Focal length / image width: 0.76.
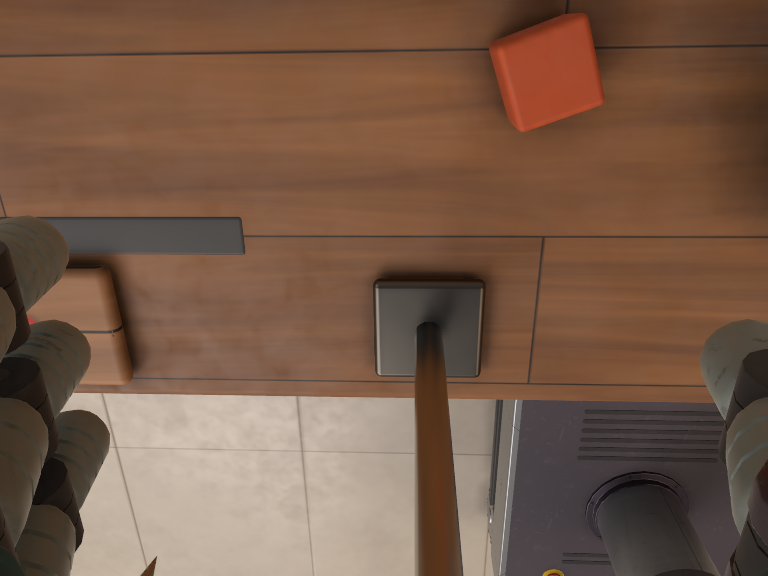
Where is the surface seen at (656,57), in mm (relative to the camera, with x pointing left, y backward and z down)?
(-164, -353, -139)

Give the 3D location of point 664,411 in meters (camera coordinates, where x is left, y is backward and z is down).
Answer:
(-0.528, -1.105, 0.232)

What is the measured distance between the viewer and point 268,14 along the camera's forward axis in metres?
0.354

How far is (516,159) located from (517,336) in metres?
0.132

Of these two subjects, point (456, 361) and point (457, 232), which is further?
point (456, 361)

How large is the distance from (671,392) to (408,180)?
10.28 inches

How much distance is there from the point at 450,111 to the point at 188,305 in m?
0.236

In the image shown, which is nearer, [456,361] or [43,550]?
[43,550]

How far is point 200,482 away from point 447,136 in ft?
4.854

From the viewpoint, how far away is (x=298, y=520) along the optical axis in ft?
5.395

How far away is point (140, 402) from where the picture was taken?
1.500 metres

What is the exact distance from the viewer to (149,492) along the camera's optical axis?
1627 millimetres

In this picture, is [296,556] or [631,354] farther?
[296,556]

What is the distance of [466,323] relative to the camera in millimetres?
421

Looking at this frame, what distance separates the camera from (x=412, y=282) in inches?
16.21

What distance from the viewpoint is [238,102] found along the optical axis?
37.6cm

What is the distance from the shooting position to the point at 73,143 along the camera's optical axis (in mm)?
392

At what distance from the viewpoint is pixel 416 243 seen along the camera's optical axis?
16.14 inches

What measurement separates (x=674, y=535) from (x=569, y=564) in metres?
0.308

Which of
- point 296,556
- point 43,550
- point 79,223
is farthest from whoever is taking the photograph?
point 296,556

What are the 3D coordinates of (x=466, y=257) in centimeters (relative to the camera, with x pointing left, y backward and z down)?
(-5.8, -41.2, -2.1)

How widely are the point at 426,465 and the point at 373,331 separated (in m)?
0.165

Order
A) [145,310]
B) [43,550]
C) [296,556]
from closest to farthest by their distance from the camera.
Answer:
[43,550]
[145,310]
[296,556]
